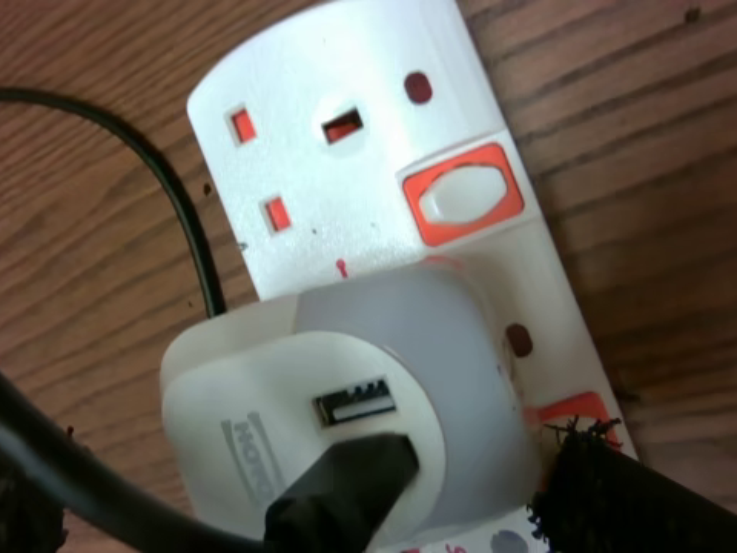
depth of the surface at 137,394
Round it. Tell me briefly.
=> About 17 cm from the camera.
depth of the surface at 335,183
Round it. Tell me briefly.
=> About 11 cm from the camera.
depth of the surface at 197,427
Round it. Tell me briefly.
=> About 9 cm from the camera.
